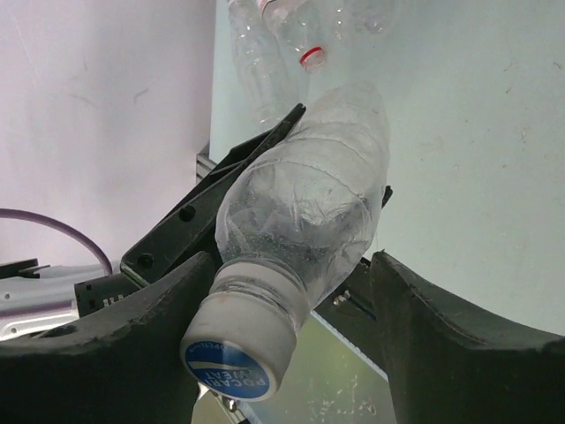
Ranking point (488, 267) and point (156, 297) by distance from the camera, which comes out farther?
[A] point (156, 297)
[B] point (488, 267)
[B] point (488, 267)

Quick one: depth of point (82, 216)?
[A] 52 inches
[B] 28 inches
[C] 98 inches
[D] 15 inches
[B] 28 inches

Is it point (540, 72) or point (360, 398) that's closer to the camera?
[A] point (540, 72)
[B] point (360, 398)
[A] point (540, 72)

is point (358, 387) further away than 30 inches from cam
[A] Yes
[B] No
[B] No

